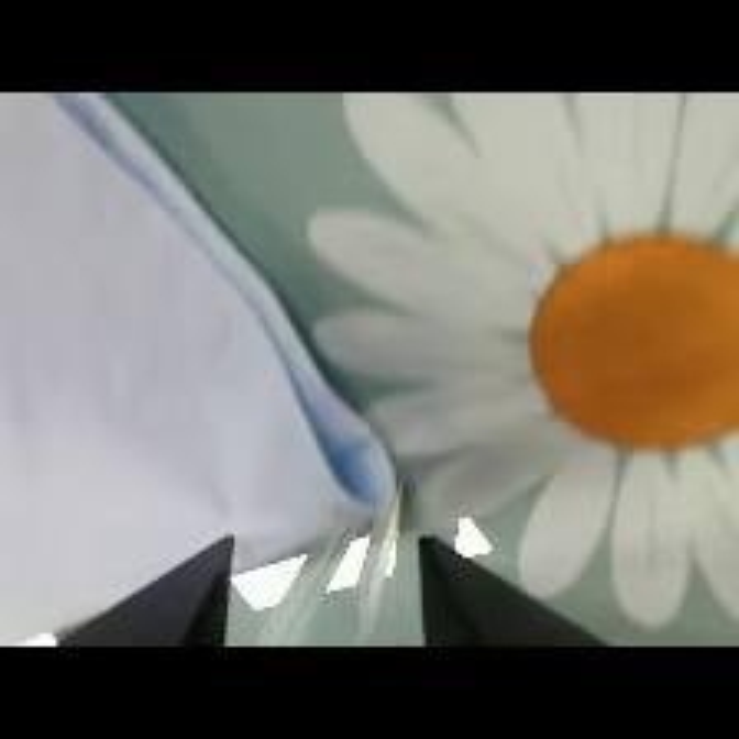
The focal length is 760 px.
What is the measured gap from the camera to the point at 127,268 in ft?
0.56

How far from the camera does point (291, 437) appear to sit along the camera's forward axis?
181mm

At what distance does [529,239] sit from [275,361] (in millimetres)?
62

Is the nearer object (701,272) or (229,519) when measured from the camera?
(701,272)

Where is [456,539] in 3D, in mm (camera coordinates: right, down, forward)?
(33, 31, 184)

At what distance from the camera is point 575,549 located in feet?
0.56

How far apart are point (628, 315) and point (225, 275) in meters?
0.08

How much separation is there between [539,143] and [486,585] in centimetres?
8.8

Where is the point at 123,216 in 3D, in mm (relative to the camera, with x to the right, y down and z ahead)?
(-43, -42, 163)

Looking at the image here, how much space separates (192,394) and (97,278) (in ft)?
0.12

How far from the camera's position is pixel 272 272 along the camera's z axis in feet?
0.52

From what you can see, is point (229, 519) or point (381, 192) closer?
point (381, 192)

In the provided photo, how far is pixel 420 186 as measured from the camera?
0.14 m

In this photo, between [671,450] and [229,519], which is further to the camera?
[229,519]

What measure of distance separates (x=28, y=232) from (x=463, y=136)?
0.337 ft

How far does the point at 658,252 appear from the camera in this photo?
12.8 centimetres

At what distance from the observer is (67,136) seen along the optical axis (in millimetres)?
157

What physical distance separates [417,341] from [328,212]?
31 millimetres

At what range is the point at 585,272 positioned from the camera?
135 millimetres

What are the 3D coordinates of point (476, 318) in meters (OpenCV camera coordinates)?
(0.030, -0.018, 0.148)

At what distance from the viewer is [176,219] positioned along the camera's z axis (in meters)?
0.16
